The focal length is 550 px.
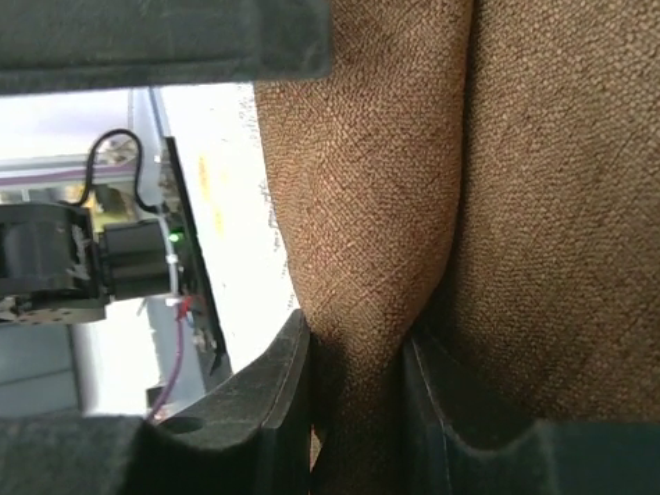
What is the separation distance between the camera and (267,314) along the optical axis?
0.280 m

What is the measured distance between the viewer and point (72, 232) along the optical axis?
405 mm

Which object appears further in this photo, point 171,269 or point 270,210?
point 171,269

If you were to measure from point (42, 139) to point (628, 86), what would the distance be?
2.521 ft

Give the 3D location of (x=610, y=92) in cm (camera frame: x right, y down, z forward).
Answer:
(4.4, -2.4, 8.2)

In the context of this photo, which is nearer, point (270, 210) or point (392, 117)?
point (392, 117)

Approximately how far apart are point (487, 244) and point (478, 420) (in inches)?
1.83

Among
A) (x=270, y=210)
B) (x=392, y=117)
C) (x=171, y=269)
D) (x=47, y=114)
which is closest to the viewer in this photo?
(x=392, y=117)

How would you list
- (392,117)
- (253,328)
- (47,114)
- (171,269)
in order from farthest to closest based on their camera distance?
1. (47,114)
2. (171,269)
3. (253,328)
4. (392,117)

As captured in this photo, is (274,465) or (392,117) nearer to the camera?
(274,465)

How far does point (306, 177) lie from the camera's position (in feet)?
0.382

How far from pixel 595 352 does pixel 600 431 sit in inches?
2.61

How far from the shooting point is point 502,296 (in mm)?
109

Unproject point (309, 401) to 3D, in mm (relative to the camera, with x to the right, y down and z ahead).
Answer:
(-4, 31, 112)

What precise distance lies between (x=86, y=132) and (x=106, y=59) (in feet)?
2.316

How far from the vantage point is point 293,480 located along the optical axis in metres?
0.091

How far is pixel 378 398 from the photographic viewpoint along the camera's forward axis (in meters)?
0.111

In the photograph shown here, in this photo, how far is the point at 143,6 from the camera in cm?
8.6

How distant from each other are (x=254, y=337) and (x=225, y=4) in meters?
0.240

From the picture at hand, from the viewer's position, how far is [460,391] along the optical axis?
8.7 cm

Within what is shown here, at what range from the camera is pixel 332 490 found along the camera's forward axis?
0.112 meters

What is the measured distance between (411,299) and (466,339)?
0.019m

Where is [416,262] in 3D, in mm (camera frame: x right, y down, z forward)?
(17, 3, 110)
